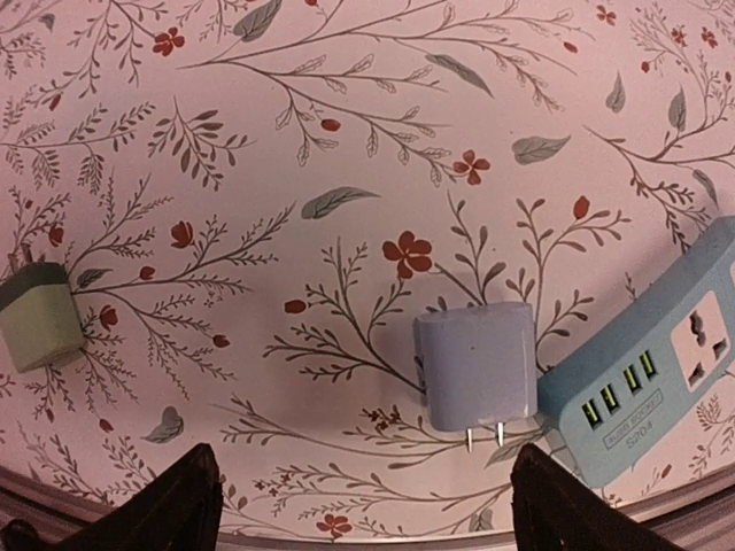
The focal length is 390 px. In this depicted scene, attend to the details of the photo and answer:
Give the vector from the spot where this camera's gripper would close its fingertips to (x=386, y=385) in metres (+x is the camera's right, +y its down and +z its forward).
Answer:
(0.009, -0.005, 0.064)

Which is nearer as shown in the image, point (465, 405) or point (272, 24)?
point (465, 405)

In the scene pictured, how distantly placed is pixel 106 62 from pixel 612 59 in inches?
10.76

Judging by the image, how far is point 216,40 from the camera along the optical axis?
0.528 ft

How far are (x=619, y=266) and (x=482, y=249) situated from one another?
2.74 inches

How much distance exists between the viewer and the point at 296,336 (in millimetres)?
158

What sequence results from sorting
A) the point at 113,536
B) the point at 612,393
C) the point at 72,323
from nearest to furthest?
the point at 113,536 → the point at 612,393 → the point at 72,323

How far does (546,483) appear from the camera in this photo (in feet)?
0.236

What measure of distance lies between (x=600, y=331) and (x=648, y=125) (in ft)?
0.359

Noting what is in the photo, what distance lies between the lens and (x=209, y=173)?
0.524 ft

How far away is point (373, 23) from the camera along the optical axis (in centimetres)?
15.9

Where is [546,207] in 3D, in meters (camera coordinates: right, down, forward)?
(0.079, -0.027, 0.156)

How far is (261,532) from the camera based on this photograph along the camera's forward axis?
15.6 cm

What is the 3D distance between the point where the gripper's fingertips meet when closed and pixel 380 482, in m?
0.076

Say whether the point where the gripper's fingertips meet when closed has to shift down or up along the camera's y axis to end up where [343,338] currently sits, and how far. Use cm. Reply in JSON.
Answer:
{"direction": "up", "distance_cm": 2.5}

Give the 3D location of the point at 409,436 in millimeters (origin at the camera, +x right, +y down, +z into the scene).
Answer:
(19, 71, 156)

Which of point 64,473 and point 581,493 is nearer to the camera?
point 581,493

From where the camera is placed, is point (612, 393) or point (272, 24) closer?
point (612, 393)

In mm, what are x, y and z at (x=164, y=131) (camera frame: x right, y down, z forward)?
(-94, -65, 161)

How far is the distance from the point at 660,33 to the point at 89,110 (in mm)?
329

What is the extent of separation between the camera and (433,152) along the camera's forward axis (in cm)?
15.8

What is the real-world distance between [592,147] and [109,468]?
0.955 feet

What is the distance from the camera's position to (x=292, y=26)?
160 millimetres

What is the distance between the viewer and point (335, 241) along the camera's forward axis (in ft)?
0.518

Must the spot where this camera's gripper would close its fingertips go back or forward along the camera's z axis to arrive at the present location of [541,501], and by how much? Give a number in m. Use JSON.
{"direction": "back", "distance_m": 0.019}

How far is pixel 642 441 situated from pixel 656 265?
0.084 meters

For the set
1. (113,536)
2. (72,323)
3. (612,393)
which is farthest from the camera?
(72,323)
